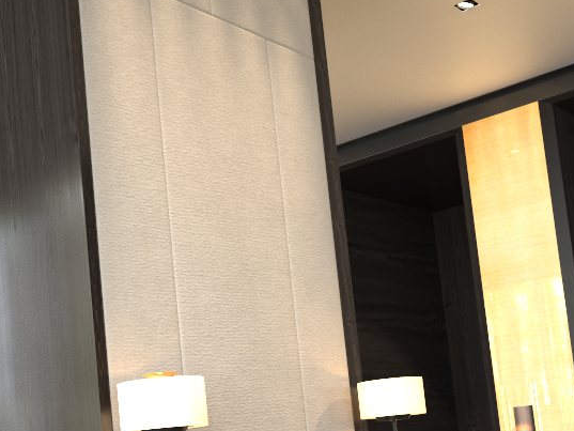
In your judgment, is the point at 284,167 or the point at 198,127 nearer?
the point at 198,127

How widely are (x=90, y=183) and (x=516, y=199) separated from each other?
6295 millimetres

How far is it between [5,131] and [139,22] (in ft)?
2.84

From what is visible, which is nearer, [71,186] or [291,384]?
[71,186]

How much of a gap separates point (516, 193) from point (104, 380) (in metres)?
6.54

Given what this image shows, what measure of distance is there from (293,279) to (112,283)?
4.60 feet

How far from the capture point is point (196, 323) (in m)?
4.70

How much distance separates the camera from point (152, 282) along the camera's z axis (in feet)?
14.8

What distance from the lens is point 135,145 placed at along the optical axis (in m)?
4.66

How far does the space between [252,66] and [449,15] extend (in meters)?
3.10

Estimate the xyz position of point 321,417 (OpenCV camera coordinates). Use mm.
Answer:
(199, 1152, 5343)

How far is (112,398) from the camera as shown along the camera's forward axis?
163 inches

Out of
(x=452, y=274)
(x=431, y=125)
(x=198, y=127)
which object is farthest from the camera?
(x=452, y=274)

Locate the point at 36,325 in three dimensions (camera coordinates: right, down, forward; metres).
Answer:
(-1.18, 0.51, 4.37)

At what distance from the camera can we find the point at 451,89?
32.2 ft

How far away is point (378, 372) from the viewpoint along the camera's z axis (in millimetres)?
11667

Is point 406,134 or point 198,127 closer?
point 198,127

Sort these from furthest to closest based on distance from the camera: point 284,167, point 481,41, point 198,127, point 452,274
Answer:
point 452,274 > point 481,41 > point 284,167 > point 198,127

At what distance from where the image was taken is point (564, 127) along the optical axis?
993 cm

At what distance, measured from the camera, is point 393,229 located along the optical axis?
1274cm

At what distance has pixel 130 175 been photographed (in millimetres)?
4583

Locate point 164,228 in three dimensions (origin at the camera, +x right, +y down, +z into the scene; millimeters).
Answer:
(-607, 63, 4683)

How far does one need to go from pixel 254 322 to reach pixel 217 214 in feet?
2.00
